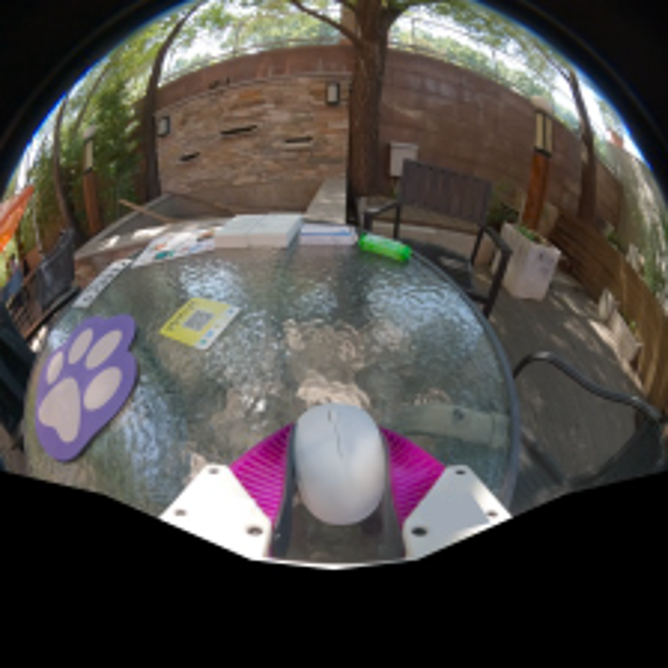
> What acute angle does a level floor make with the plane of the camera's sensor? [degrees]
47°.
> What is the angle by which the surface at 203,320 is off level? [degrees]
1°.
